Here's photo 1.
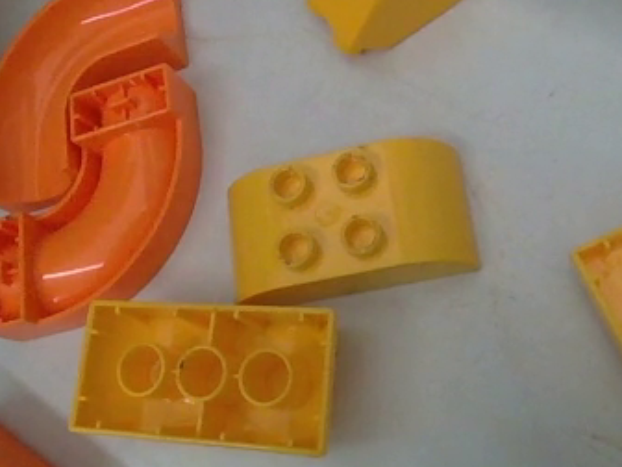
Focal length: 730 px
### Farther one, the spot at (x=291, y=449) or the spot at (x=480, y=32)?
The spot at (x=480, y=32) is deeper.

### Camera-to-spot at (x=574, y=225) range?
Roughly 17.4 cm.

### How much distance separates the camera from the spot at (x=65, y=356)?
The depth is 20.8 cm.

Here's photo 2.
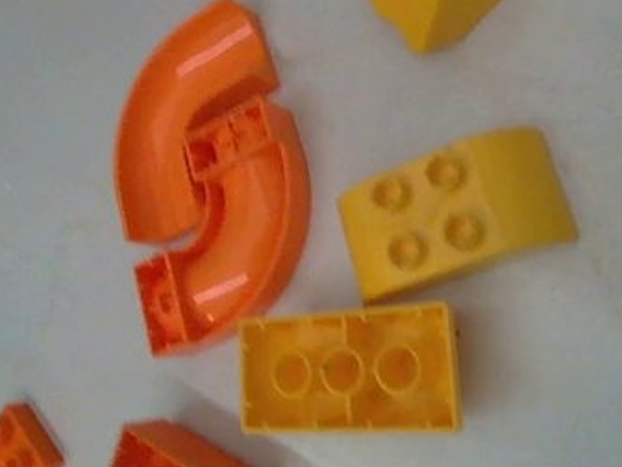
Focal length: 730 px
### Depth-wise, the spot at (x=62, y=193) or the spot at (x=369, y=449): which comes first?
The spot at (x=369, y=449) is nearer the lens.

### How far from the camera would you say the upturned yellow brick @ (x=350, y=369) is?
Close to 19.7 cm.

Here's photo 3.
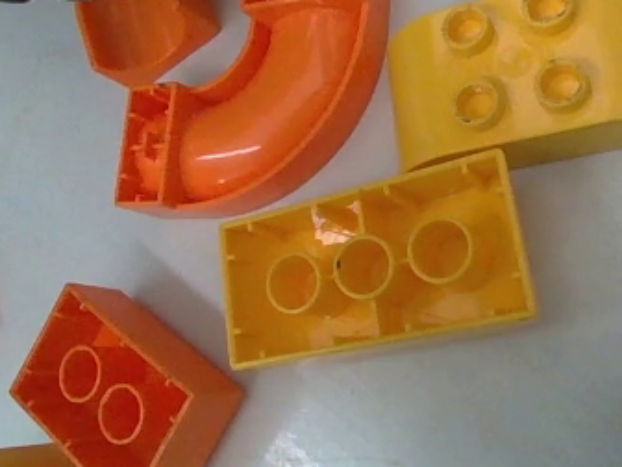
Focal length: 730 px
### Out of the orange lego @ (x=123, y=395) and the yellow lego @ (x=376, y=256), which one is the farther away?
The orange lego, I'd say.

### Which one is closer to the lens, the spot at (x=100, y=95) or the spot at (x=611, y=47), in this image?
The spot at (x=611, y=47) is closest.

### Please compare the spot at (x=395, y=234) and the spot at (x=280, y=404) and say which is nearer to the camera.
The spot at (x=395, y=234), it seems.

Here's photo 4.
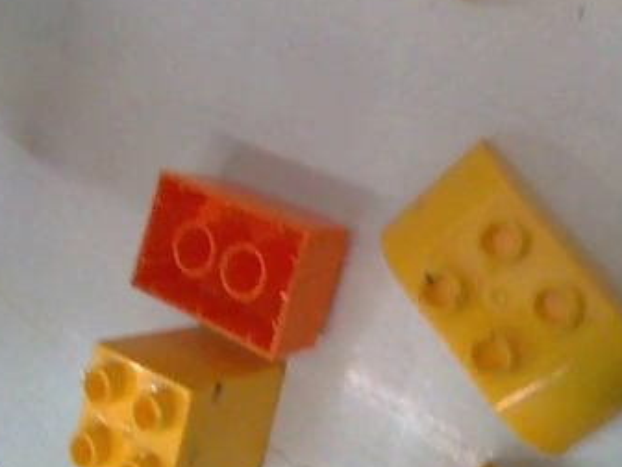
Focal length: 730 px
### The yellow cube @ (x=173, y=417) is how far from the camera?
About 16.3 cm.

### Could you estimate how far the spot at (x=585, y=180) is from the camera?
The spot at (x=585, y=180) sits about 15.4 cm away.

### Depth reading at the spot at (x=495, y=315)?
The camera is 14.5 cm from the spot at (x=495, y=315).

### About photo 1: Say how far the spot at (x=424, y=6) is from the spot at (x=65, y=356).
It's about 13.9 cm.

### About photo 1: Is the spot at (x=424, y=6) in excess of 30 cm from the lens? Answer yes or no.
no

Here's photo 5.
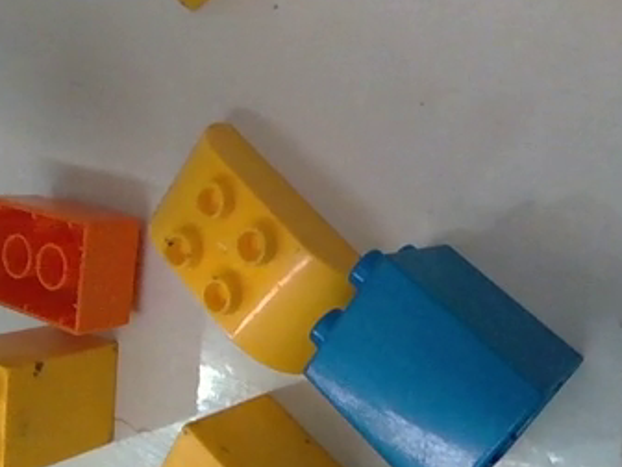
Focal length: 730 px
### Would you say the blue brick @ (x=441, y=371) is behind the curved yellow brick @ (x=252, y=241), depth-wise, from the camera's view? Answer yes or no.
no

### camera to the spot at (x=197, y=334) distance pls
Somewhere near 20.7 cm.

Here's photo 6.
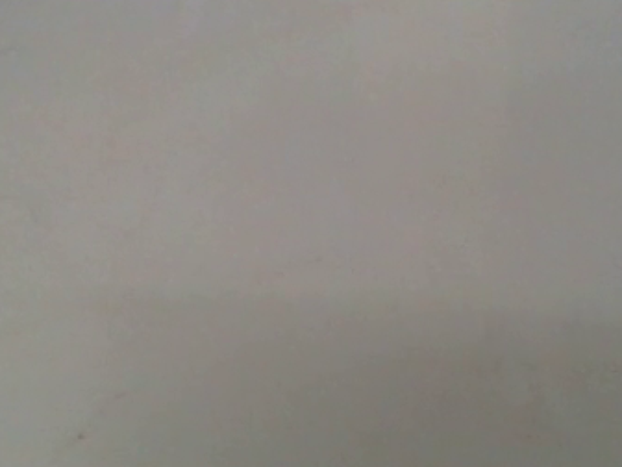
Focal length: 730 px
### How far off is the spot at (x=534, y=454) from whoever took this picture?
The camera is 15.0 cm from the spot at (x=534, y=454).

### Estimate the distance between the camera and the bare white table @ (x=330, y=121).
Roughly 21.2 cm.

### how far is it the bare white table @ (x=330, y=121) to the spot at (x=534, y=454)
10.7 cm

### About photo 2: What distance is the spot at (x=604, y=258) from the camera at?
About 18.5 cm from the camera.

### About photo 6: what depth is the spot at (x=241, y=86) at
The depth is 22.7 cm.

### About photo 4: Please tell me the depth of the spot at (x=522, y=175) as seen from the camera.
It's roughly 16.1 cm from the lens.

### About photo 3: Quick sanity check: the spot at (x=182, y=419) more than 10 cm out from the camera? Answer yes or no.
yes

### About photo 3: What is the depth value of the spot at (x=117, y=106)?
Close to 21.4 cm.

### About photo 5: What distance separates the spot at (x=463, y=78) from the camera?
Estimated at 16.0 cm.

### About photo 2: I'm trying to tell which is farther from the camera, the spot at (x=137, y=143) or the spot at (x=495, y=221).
That would be the spot at (x=137, y=143).

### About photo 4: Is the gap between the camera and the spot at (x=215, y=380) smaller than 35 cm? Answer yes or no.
yes

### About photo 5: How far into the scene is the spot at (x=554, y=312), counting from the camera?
I'd estimate 15.2 cm.

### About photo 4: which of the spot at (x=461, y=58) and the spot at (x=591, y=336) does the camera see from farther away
The spot at (x=461, y=58), by depth.

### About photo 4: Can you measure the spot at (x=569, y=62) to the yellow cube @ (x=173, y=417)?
About 11.7 cm.

